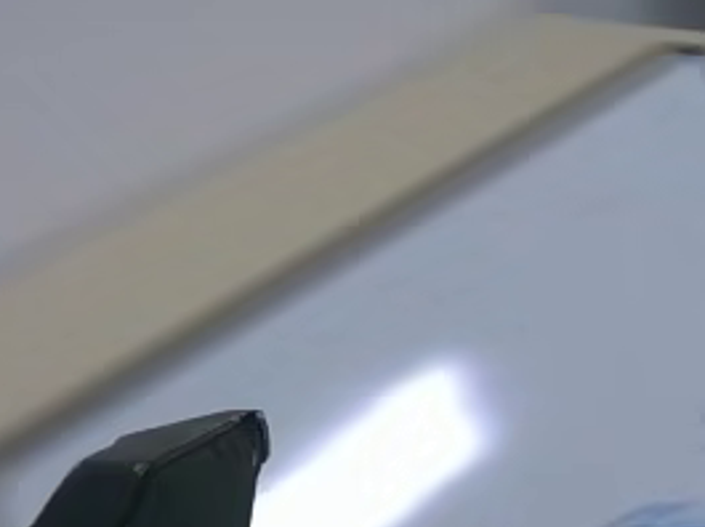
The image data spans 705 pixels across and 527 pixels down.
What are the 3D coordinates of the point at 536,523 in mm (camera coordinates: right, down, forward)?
(40, 57, 224)

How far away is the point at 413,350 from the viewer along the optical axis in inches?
9.47

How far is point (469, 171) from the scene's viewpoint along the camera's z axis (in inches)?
10.94

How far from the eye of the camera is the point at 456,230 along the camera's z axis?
0.265 m

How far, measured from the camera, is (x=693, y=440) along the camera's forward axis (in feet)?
0.818

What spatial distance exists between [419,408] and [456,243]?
49 mm

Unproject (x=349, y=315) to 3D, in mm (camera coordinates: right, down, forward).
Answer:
(0, 12, 241)

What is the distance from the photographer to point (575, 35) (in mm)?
788

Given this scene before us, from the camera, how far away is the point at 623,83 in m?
0.320

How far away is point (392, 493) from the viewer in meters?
0.218

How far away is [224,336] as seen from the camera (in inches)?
8.99

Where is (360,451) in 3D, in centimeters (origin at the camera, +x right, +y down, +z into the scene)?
(0.2, 3.9, 22.2)

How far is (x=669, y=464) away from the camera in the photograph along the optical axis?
24.3 centimetres
